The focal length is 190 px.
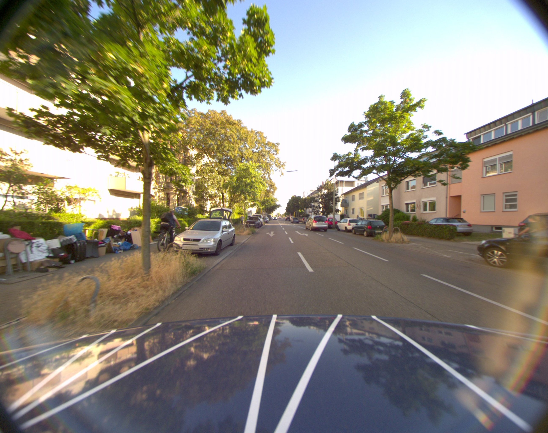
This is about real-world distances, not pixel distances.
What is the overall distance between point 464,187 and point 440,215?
13.0 ft

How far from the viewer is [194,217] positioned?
16728 millimetres

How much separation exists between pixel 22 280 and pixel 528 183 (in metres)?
26.7

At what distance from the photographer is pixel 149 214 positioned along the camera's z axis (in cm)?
1905

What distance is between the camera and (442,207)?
2147 centimetres

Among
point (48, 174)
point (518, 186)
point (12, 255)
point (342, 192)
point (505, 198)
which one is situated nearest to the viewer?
point (12, 255)

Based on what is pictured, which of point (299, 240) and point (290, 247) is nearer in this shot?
point (290, 247)

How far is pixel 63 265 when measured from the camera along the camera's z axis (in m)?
5.52

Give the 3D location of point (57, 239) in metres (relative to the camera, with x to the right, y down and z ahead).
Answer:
(-7.05, 0.66, 6.23)

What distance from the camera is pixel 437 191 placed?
72.3 ft

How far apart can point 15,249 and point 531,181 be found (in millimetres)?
26736

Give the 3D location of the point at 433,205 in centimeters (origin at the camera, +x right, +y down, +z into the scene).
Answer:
(2053, -175, 2498)

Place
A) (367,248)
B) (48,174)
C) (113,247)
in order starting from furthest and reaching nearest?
(48,174) → (367,248) → (113,247)

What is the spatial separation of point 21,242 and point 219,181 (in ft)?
55.9

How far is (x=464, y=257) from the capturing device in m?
8.15

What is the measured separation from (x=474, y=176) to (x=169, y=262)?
25.4 metres

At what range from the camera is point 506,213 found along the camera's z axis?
15.4 m

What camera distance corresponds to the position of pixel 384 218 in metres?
27.1

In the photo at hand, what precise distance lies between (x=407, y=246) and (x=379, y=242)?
6.33 feet

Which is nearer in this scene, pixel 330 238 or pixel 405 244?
pixel 405 244

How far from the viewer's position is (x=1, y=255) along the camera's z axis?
4.54 meters

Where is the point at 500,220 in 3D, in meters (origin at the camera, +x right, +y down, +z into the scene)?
(18.49, 0.14, 15.75)
